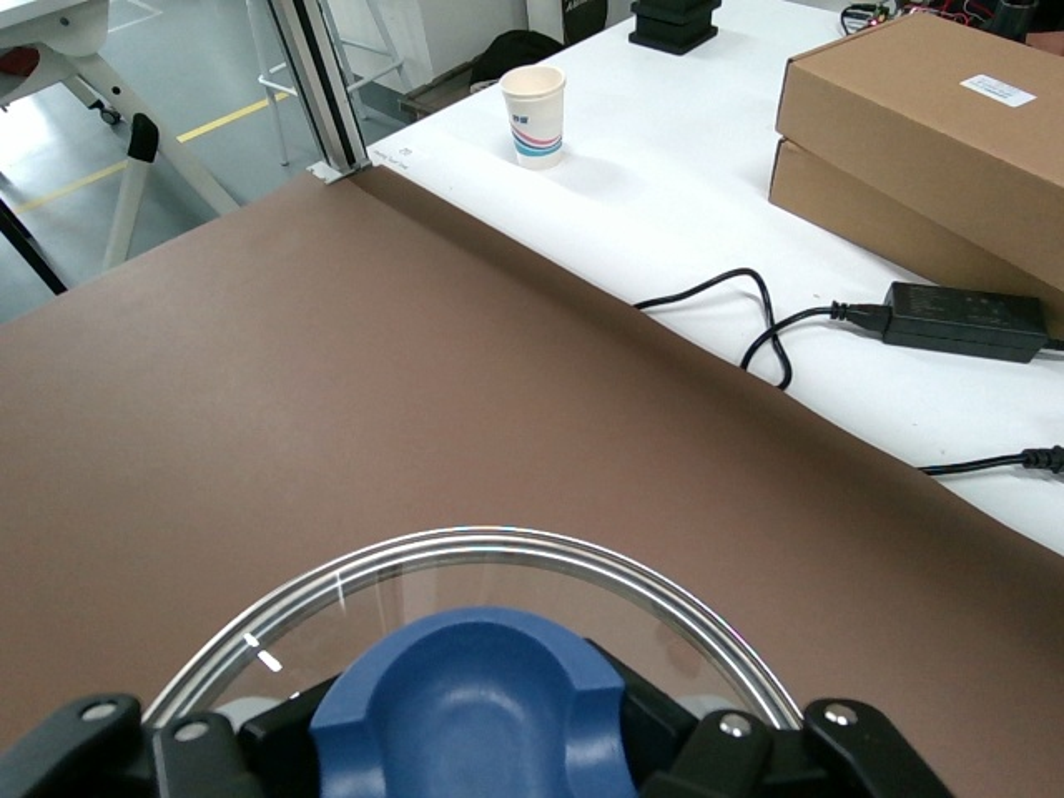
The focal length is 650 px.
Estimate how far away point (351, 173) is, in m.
0.730
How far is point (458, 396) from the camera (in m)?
0.511
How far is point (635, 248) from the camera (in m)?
0.627
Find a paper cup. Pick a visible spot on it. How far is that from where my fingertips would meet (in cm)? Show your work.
Where the fingertips would meet: pixel (497, 649), depth ≈ 16.4 cm
Paper cup: pixel (534, 112), depth ≈ 68.2 cm
Forward = object depth - fingertip depth = 68.2 - 16.4 = 51.8 cm
Right of the fingertips ≈ 0.7 cm
Down from the fingertips ≈ -37.5 cm
Distance = √(forward² + right² + down²) = √(51.8² + 0.7² + (-37.5)²) = 64.0 cm
